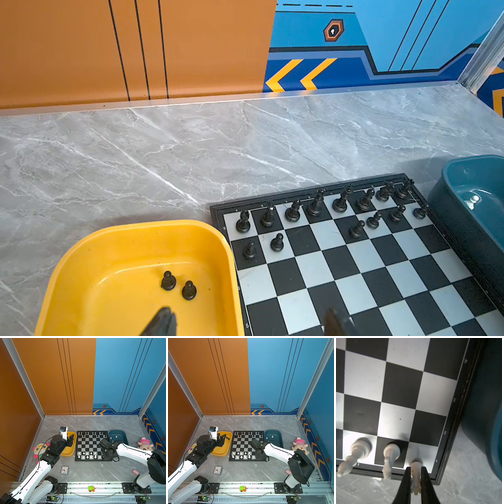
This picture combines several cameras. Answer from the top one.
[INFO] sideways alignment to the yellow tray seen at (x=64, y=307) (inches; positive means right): -7
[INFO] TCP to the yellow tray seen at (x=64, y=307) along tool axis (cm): 12
